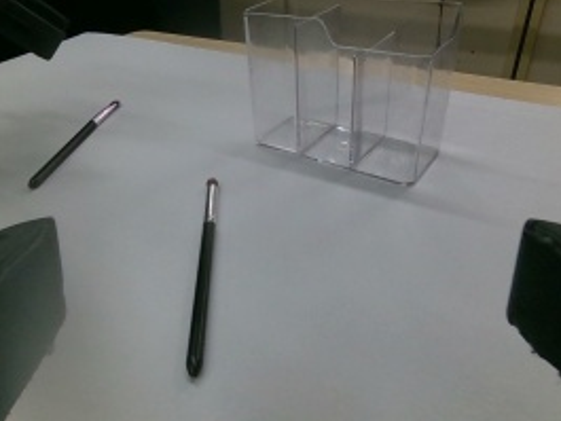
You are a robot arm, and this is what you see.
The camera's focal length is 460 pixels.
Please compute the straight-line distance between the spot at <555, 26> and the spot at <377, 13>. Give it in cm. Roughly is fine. 128 centimetres
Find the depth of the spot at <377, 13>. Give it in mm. 310 millimetres
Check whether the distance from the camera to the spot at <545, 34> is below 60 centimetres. no
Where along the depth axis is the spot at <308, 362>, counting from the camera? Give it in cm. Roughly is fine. 20 centimetres
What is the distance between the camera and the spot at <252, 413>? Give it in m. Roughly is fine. 0.18 metres
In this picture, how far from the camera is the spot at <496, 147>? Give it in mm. 342 millimetres
